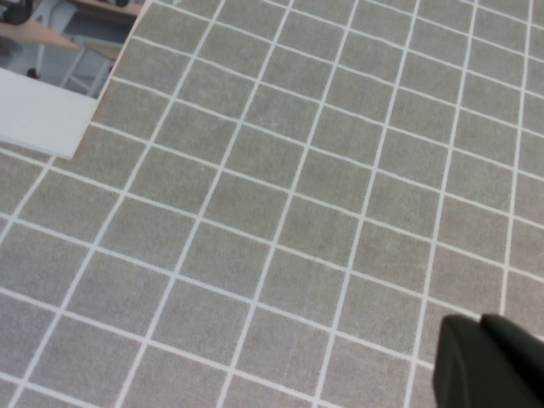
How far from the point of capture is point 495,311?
1.070 ft

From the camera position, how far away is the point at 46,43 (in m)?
0.356

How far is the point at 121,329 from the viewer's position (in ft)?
0.940

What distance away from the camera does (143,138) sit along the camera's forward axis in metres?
0.341

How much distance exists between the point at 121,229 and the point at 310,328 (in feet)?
0.418

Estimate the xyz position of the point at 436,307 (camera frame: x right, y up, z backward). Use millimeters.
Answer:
(103, -57, -321)

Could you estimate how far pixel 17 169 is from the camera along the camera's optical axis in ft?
1.043

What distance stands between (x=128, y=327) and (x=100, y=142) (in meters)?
0.123

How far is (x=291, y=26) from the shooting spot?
1.330 ft

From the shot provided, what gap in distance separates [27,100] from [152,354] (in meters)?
0.184

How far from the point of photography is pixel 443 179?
364mm

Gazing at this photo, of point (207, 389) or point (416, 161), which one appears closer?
point (207, 389)

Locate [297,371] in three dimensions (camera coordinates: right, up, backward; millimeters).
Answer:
(16, -88, -291)

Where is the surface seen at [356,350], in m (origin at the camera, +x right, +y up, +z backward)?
(0.050, -0.079, -0.302)

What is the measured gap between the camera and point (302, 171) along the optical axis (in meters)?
0.349

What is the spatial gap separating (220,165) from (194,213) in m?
0.040

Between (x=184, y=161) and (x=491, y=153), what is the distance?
0.223 m

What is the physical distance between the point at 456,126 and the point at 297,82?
0.123 meters

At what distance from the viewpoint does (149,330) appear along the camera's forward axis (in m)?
0.288

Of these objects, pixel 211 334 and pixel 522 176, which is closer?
pixel 211 334
